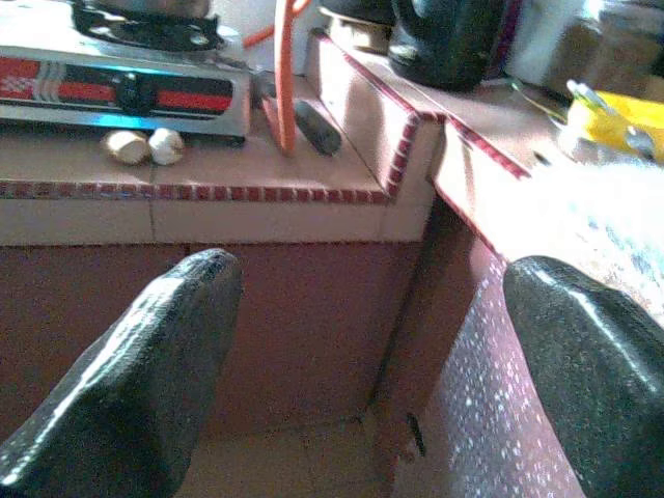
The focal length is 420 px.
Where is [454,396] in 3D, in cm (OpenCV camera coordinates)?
(13.1, 16.7, 44.3)

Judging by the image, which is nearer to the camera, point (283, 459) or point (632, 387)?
point (632, 387)

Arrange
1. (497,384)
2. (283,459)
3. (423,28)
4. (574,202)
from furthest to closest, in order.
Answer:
(283,459), (423,28), (497,384), (574,202)

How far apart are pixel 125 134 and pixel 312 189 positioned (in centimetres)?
22.0

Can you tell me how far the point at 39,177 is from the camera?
0.423m

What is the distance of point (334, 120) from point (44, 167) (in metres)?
0.415

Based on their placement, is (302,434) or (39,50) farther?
(302,434)

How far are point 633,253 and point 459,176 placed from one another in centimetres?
20.7

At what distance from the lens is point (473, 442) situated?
0.412 metres

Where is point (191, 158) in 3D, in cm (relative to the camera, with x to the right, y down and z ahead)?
(-17.3, -10.0, 51.2)

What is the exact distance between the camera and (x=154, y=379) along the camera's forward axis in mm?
60

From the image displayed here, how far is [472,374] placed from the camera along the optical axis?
41.8 centimetres

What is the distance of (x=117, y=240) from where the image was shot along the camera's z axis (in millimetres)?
466

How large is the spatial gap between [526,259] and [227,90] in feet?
1.656

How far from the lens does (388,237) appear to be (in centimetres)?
55.8

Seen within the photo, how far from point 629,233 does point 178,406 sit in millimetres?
317

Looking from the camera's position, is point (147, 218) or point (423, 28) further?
point (423, 28)

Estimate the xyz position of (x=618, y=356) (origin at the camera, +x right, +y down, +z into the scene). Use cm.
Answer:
(4.4, 1.8, 6.4)

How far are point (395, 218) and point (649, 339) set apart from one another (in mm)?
482

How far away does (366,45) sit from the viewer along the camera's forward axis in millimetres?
735

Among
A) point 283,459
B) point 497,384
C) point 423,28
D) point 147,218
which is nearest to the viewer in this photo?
point 497,384

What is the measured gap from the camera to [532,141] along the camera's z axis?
459mm

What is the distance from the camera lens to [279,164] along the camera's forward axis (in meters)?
0.538
